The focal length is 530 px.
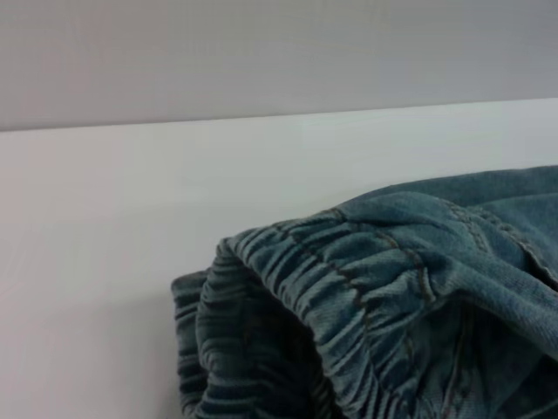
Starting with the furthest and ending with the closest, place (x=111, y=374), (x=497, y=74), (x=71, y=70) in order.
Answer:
(x=497, y=74) → (x=71, y=70) → (x=111, y=374)

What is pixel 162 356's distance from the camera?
0.251 m

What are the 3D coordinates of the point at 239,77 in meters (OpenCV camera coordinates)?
(-0.022, -0.088, 0.349)

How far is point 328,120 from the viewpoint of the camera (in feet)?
1.223

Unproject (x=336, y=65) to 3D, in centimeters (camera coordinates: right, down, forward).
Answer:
(4.2, -9.8, 35.7)

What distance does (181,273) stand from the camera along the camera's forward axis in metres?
0.282

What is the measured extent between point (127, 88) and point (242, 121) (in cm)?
7.8

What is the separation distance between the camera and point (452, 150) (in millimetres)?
358

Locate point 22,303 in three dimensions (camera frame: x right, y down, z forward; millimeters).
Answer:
(-124, 45, 266)

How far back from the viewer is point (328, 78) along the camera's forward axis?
36.3 centimetres

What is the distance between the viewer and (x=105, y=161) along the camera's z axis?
33.3cm

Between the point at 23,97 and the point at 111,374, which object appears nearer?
the point at 111,374

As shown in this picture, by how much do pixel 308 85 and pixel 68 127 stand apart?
6.39 inches

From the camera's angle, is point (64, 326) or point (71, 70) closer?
point (64, 326)

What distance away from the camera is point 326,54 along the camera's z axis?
1.142ft

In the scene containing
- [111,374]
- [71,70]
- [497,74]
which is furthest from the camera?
[497,74]

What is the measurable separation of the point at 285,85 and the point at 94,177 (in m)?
0.139

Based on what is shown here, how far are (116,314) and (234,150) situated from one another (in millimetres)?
133

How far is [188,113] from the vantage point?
0.364 meters

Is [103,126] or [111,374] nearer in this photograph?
[111,374]

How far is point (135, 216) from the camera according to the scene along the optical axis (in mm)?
306

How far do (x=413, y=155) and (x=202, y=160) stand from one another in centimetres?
13.9

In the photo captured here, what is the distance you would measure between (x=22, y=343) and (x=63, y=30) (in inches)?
6.74
